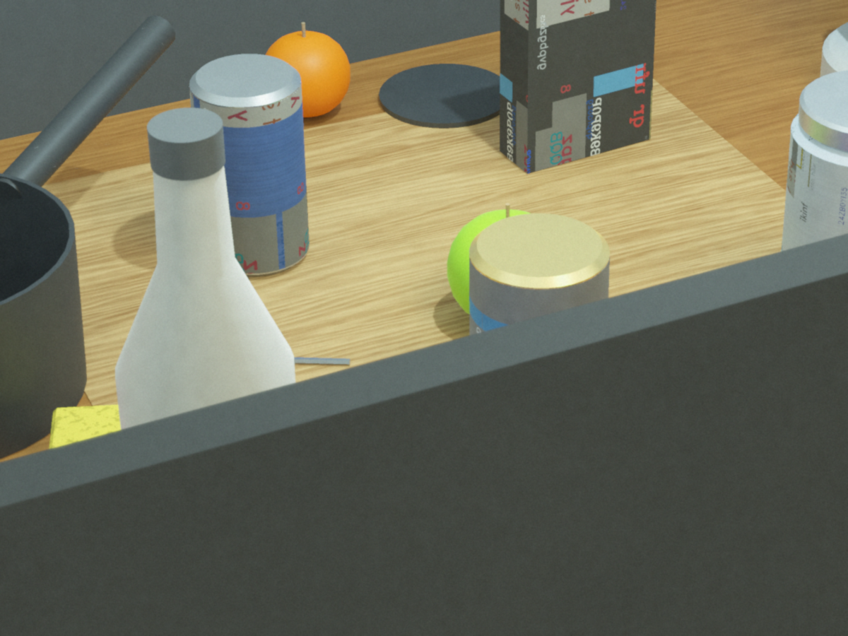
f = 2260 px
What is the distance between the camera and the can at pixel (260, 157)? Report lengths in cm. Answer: 133 cm.
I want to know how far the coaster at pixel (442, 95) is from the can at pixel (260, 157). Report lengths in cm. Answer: 27 cm.
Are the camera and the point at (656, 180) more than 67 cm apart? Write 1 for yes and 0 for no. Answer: 1
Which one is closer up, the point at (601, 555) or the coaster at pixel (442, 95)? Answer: The point at (601, 555).
